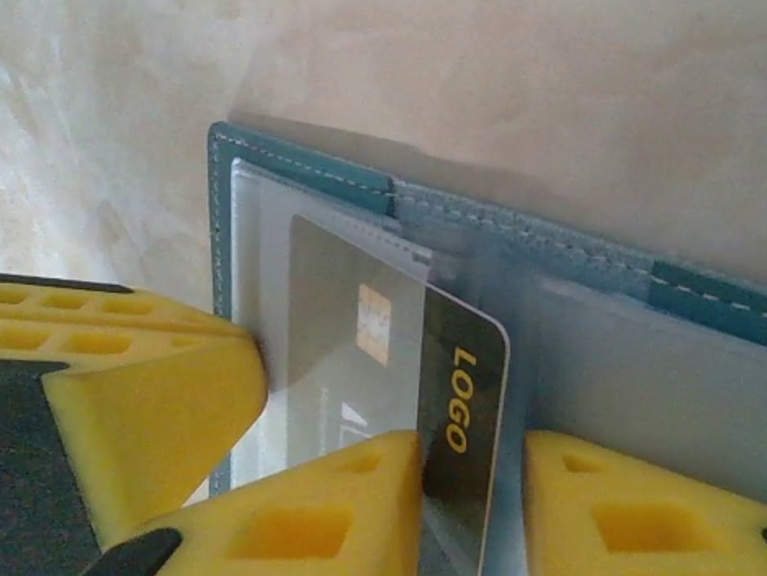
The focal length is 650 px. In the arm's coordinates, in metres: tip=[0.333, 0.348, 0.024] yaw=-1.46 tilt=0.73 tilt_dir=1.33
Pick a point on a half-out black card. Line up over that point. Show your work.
Half-out black card: at (458, 418)
Spot straight below the gripper: (484, 456)
Gap right in the picture ≈ -0.005 m
Gap up in the picture ≈ 0.005 m
Picture right, in the arm's axes = (cos(yaw), sin(yaw)) = (cos(-1.46), sin(-1.46)) = (0.111, -0.994)
Picture up, in the arm's axes = (-sin(yaw), cos(yaw)) = (0.994, 0.111)
Move = gap right · picture right + gap up · picture up = -0.005 · (0.111, -0.994) + 0.005 · (0.994, 0.111) = (0.004, 0.006) m
Goal = tip + move = (0.333, 0.348) + (0.004, 0.006) = (0.337, 0.354) m
Length of the move = √(0.004² + 0.006²) = 0.007 m
Already lined up (within 0.02 m)? 0.007 < 0.02, so yes
